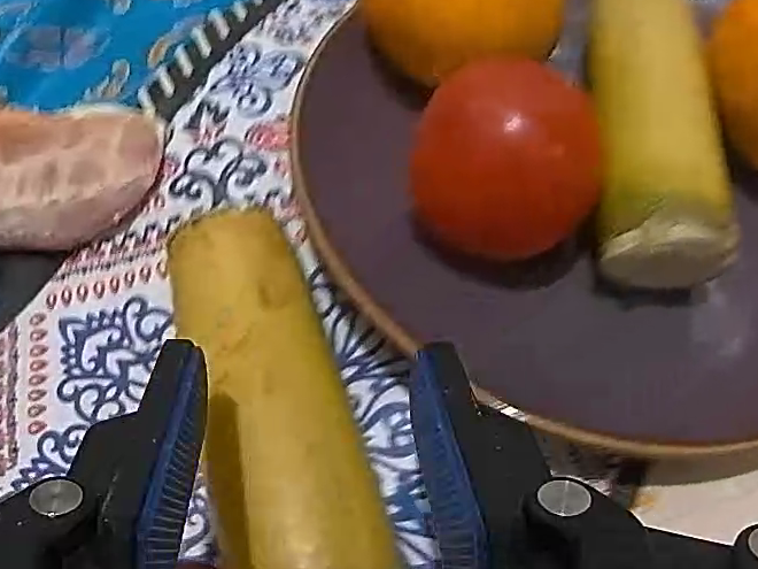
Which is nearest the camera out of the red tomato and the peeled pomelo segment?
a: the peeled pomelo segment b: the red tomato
b
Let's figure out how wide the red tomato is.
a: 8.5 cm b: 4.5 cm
b
